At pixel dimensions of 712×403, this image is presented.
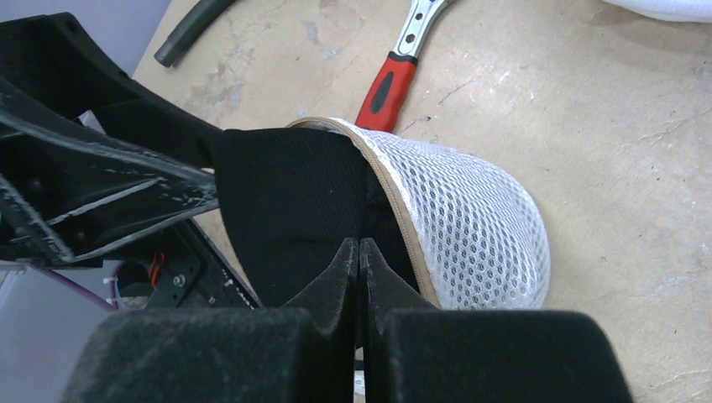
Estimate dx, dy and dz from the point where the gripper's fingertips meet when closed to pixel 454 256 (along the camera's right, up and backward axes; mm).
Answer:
(40, -5, -4)

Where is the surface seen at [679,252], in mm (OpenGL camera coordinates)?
(197, -28, -224)

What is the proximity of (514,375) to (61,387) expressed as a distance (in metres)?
0.700

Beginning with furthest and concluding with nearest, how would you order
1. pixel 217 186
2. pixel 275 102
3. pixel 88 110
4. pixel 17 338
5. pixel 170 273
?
pixel 17 338
pixel 170 273
pixel 275 102
pixel 88 110
pixel 217 186

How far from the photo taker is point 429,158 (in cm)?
17.1

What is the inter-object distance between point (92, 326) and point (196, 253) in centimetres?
23.0

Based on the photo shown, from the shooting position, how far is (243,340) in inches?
1.28

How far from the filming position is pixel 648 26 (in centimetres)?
24.8

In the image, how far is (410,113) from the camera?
0.324m

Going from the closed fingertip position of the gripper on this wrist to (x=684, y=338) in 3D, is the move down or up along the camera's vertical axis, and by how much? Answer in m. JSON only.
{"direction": "down", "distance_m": 0.064}

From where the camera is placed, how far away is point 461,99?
11.97 inches

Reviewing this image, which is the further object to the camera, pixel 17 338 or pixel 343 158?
pixel 17 338

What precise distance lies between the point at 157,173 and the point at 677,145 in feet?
1.006

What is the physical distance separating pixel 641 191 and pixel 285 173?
0.230 meters

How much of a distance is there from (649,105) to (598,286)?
12.7 centimetres

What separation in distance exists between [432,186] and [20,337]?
76.8 centimetres

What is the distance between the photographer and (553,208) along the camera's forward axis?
261mm

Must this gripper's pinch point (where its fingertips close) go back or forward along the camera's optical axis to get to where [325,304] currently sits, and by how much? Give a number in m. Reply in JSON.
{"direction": "back", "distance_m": 0.069}

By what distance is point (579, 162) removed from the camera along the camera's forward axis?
257 mm

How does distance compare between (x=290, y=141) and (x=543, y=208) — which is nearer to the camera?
(x=290, y=141)

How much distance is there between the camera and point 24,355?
576 mm

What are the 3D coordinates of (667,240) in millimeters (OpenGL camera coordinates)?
(193, -21, -228)

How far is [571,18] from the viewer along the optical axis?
0.892ft

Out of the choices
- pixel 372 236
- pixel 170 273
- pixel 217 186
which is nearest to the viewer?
pixel 372 236

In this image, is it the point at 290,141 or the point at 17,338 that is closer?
the point at 290,141

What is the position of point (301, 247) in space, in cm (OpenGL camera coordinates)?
(-2.8, -1.8, -16.9)

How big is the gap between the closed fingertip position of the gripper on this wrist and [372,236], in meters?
0.008
